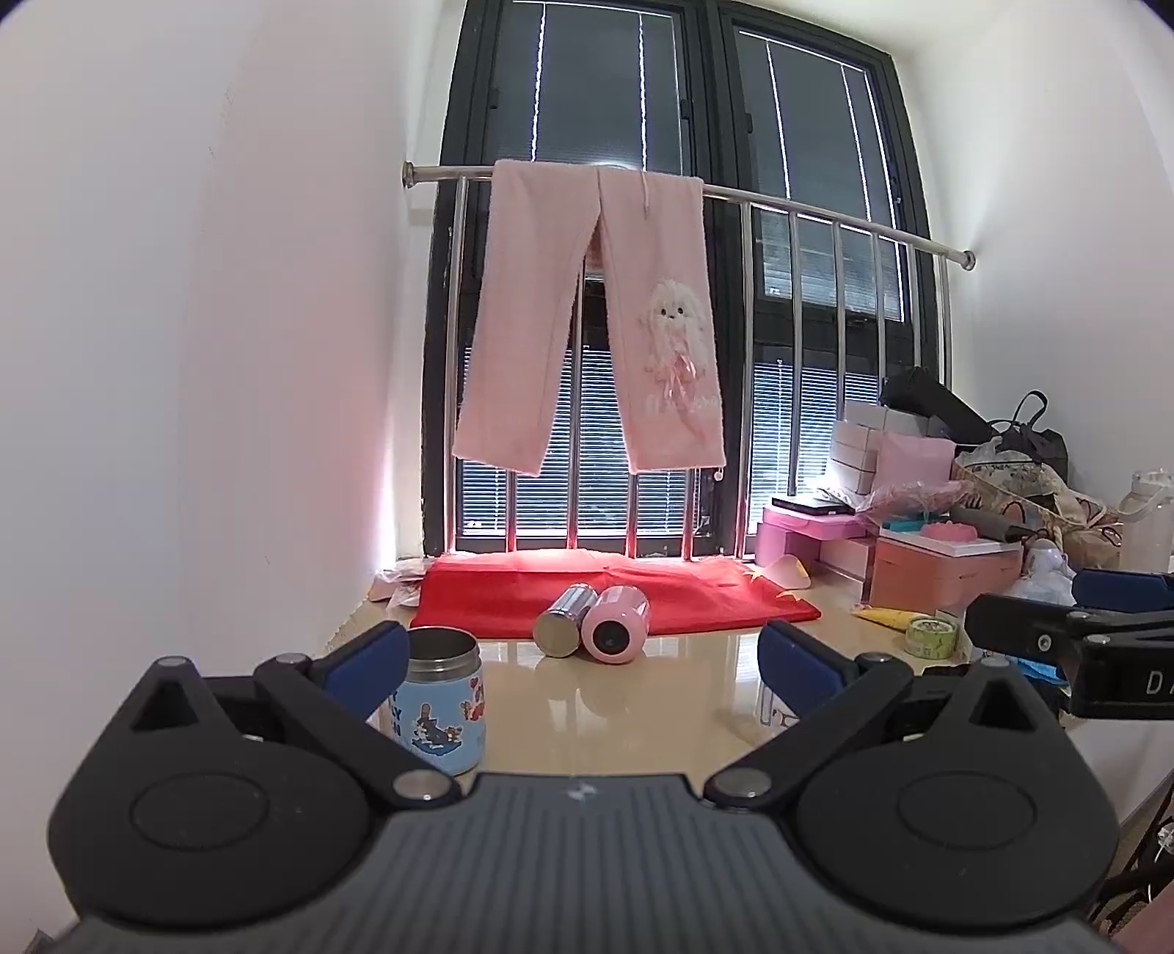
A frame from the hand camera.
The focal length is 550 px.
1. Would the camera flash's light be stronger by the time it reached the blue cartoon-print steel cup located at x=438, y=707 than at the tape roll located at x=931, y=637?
Yes.
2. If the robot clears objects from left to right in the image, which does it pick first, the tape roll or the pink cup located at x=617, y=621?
The pink cup.
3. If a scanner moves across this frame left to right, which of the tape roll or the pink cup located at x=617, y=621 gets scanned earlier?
The pink cup.
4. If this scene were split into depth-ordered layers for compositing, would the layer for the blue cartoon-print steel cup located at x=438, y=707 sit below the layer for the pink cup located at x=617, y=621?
No.
